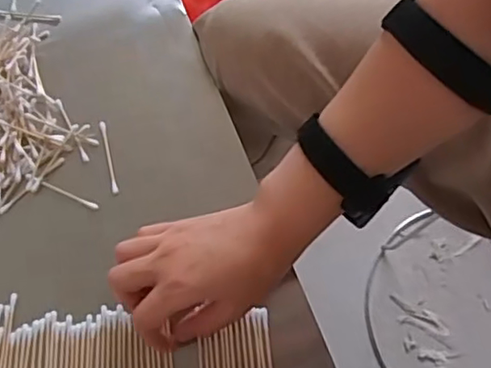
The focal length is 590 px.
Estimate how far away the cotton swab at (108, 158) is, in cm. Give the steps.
Edges: (101, 121), (115, 194)
Actual size ~ 6.8 cm
Size in the image = sqrt((115 - 101)**2 + (194 - 121)**2) = 74 px
Distance = focal length * actual size / size in the image = 590 * 6.8 / 74 = 54.2 cm
